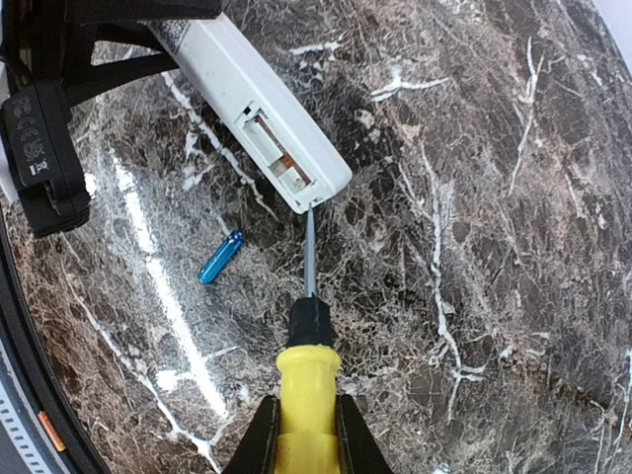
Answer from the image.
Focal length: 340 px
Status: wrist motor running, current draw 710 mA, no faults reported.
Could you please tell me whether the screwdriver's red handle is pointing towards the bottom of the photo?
Yes, but the handle is yellow.

What's the depth to the spot at column 370, row 64? Answer in inches. No need to be exact.
The camera sees the spot at column 370, row 64 at a depth of 9 in.

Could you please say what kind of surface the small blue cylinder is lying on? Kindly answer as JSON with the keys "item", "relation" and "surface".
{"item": "small blue cylinder", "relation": "on", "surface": "brown marble-patterned surface with white veins"}

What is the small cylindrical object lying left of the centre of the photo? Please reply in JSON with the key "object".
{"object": "battery"}

Camera-to-screwdriver at pixel column 307, row 375 range? Answer in inches. No need to be exact.
From the lens, the screwdriver at pixel column 307, row 375 is about 3 in away.

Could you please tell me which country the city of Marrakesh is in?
Morocco.

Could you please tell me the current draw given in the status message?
The wrist motor's current draw is 710 mA.

